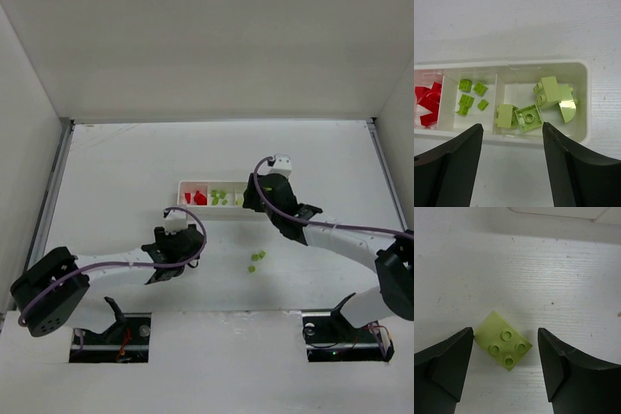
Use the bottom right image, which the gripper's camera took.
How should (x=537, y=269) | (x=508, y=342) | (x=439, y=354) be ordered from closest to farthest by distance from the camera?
(x=439, y=354)
(x=508, y=342)
(x=537, y=269)

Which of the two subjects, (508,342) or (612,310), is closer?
(508,342)

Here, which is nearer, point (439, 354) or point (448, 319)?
point (439, 354)

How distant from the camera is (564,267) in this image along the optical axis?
0.168 meters

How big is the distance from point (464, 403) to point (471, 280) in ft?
0.397

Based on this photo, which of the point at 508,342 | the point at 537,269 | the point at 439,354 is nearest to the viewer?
the point at 439,354

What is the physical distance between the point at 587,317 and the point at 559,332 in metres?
0.032

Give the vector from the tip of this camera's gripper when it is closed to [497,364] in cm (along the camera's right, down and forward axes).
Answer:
(-1.1, 3.5, 1.5)

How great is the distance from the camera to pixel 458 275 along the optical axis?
0.160 meters

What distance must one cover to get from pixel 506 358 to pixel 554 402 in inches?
2.30

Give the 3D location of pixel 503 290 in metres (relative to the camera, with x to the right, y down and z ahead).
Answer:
(-0.014, -0.020, 0.164)

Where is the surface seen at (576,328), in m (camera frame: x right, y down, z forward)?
(0.059, 0.018, 0.170)

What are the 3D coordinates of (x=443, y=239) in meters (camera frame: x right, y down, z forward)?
(-0.071, -0.067, 0.159)

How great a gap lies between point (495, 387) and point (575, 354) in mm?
107

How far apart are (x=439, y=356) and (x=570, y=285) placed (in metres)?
0.134

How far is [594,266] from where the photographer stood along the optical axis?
170 mm

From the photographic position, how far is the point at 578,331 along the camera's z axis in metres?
0.170

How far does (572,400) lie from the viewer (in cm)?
6.9

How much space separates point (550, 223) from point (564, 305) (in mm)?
82

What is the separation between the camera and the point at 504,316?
0.538ft

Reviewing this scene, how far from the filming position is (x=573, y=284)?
0.554 feet

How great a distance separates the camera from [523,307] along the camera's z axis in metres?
0.165

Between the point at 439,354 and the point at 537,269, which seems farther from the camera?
the point at 537,269

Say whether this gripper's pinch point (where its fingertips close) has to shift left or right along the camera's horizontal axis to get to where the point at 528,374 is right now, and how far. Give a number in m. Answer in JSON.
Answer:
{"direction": "right", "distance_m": 0.019}

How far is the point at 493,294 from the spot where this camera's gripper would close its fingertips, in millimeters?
39

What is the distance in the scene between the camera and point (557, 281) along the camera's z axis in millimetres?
168

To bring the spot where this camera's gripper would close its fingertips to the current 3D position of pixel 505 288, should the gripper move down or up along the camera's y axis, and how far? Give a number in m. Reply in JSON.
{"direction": "up", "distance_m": 0.040}
